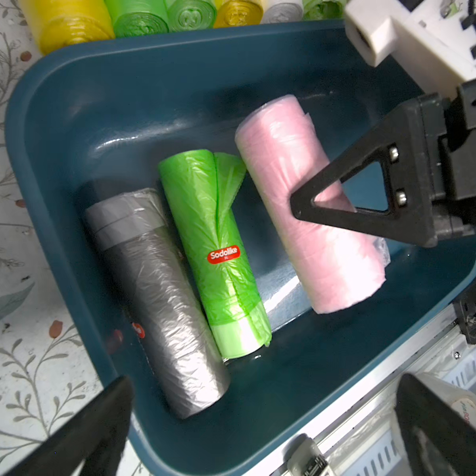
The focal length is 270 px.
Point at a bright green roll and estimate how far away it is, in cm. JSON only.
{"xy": [140, 17], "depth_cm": 19.1}
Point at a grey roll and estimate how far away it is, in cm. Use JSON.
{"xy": [137, 246], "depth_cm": 17.1}
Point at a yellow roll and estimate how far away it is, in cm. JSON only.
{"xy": [63, 22], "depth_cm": 16.3}
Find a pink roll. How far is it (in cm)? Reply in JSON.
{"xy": [338, 258], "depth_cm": 16.3}
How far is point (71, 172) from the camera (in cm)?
18.3
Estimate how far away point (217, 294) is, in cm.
19.2
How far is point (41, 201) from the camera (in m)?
0.13
